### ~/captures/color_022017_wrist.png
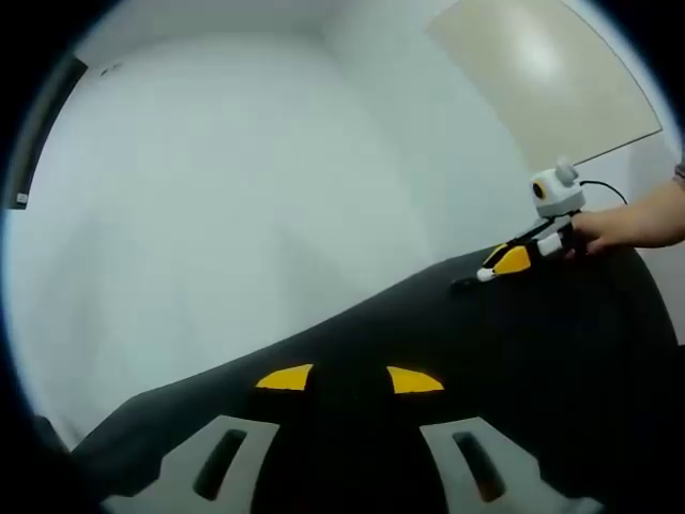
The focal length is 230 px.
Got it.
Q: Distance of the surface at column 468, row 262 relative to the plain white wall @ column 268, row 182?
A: 64.7 cm
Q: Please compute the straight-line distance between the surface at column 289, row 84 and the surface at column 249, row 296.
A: 89.1 cm
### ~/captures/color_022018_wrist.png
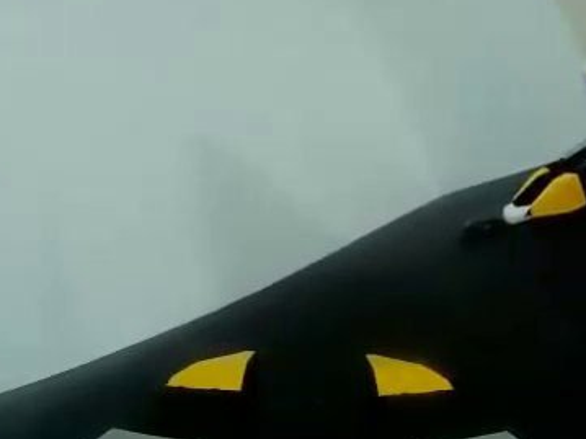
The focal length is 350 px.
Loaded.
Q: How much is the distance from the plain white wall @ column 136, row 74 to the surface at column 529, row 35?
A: 80.2 cm
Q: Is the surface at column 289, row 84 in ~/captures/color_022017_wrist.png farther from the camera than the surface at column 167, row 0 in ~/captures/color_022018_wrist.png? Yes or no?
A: yes
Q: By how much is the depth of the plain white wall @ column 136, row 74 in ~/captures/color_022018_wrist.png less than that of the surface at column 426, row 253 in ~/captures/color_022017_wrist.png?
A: 29.6 cm
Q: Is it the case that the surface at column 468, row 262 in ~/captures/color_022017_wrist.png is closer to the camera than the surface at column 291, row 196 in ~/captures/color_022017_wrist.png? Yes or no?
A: yes
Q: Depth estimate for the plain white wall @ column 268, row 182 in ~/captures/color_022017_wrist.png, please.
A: 64.8 cm
